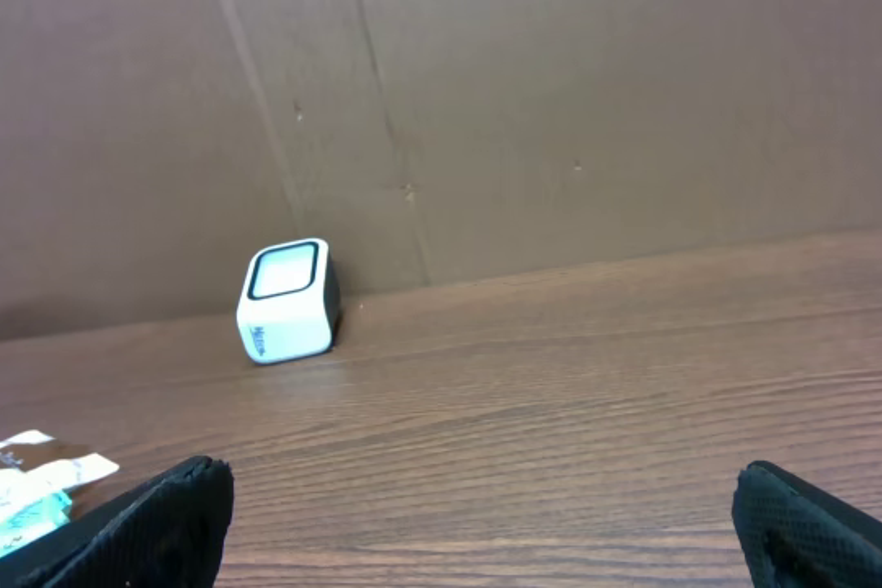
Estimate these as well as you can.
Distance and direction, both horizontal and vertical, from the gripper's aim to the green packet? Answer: left by 0.29 m, down by 0.20 m
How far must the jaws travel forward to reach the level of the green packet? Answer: ~0.17 m
